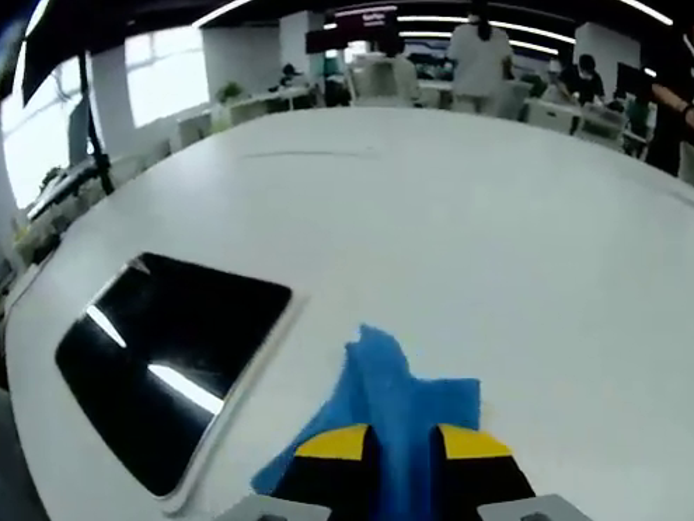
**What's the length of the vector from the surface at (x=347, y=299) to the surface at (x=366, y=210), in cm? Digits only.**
12.5

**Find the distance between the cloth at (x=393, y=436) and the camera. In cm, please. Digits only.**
9.6

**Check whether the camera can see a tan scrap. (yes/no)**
No.

